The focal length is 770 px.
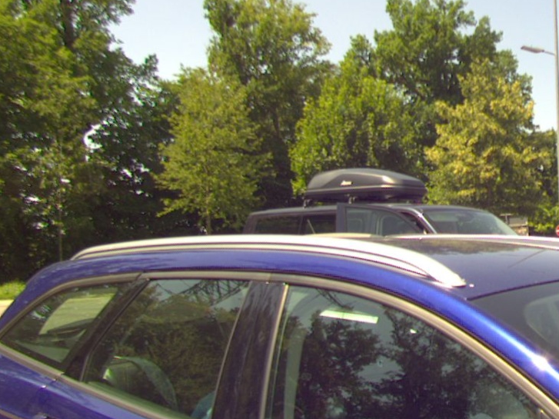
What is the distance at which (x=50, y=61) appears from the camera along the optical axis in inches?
1351

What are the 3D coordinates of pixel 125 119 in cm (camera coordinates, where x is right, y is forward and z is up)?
(-729, 4074, 430)

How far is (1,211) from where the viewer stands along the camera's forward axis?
29482 mm

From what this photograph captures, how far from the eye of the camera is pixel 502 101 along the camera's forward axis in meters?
23.5

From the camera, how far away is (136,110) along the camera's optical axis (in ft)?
139

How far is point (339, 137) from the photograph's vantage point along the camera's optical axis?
1340 inches

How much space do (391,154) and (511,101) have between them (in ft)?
40.3

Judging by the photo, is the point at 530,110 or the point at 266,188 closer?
the point at 530,110

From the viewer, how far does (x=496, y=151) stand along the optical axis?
22.9 m

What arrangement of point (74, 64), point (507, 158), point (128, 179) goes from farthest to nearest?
point (128, 179) > point (74, 64) > point (507, 158)

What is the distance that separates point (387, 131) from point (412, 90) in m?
38.4

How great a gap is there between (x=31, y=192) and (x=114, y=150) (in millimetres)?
12987

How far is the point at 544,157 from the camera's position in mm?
22765

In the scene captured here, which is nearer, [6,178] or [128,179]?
[6,178]

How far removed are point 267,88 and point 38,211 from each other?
2314 centimetres

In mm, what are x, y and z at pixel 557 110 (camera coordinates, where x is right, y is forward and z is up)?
(9718, 25774, 3420)

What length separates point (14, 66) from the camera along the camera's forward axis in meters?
31.3

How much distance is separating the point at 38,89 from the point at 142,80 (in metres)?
15.1

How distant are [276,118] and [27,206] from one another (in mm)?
22960

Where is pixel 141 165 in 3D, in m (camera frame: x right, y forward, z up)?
(-6.26, 39.09, 1.99)

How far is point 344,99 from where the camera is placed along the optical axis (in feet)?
115

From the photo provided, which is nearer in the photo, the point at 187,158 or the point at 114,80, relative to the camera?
the point at 187,158

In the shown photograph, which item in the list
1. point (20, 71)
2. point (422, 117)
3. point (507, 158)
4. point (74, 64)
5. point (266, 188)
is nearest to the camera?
point (507, 158)
